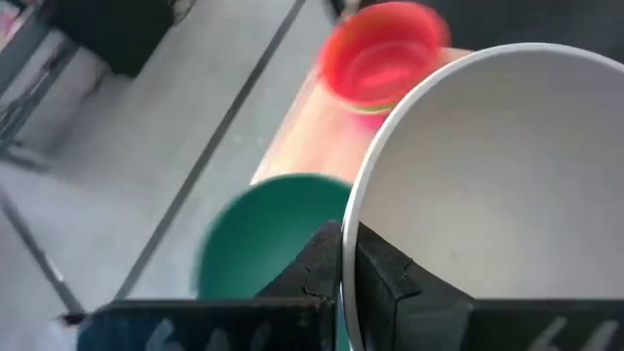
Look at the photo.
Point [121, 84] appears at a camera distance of 89.3 inches.
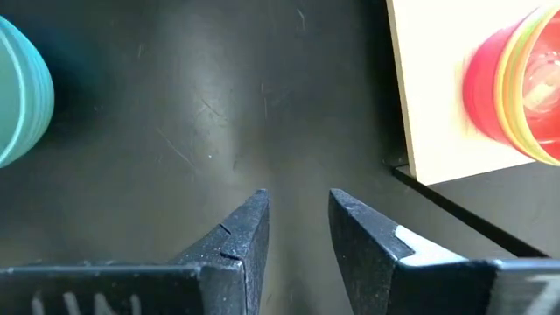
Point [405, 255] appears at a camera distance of 2.4 inches.
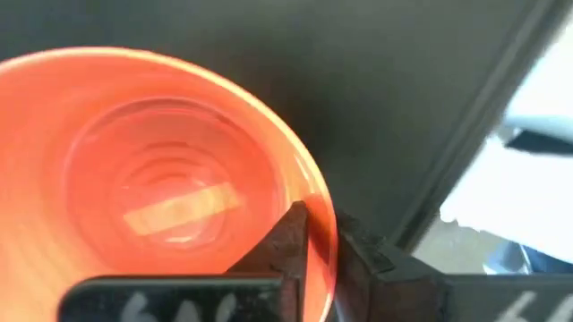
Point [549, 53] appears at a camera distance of 4.8 inches.
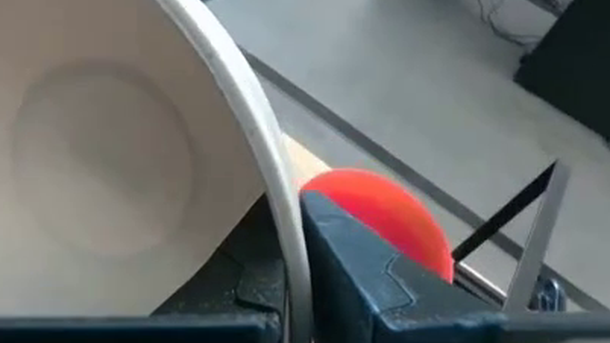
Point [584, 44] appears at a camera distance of 89.0 inches.
